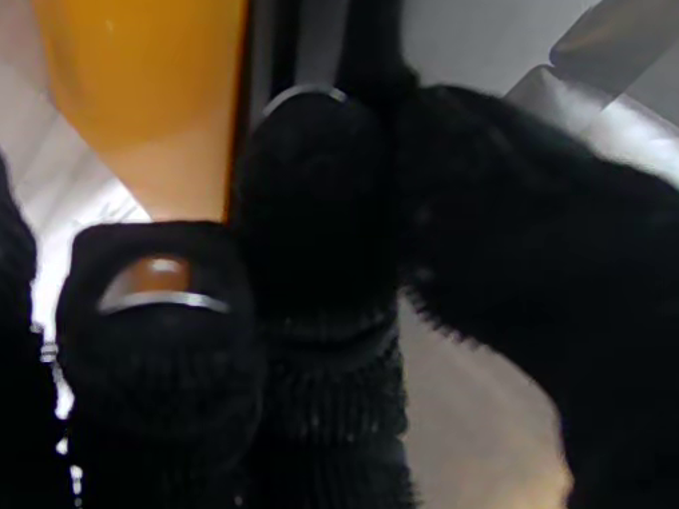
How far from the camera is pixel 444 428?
15.94 inches

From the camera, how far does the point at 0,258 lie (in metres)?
0.07

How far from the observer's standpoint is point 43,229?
18.1 cm

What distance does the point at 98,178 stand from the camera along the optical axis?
18.6 centimetres

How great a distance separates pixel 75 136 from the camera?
6.61 inches

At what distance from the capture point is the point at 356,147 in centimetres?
9.4

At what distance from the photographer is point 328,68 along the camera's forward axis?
10.1cm

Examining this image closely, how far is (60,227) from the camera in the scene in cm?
18.8

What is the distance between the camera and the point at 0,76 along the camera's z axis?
13.6 cm

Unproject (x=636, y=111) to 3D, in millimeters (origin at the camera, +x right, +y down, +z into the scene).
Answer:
(170, -86, 501)

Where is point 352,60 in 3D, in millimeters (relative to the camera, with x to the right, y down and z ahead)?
(1, -26, 100)

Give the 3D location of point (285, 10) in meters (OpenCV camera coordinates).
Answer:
(-0.007, -0.031, 0.095)
